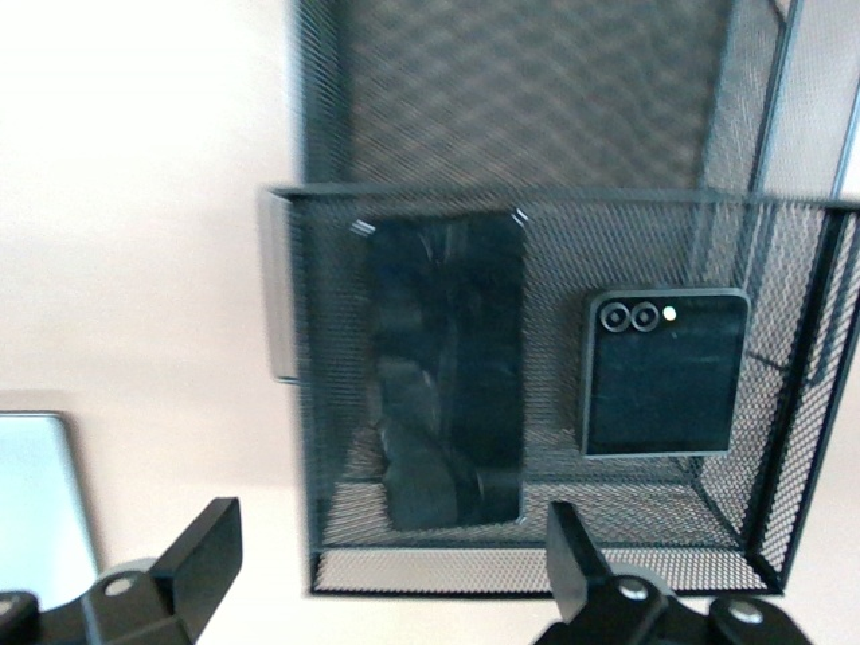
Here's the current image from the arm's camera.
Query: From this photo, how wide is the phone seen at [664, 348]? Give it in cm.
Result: About 7.1cm, judging by the image.
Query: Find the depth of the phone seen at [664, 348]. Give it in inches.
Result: 9.1in.
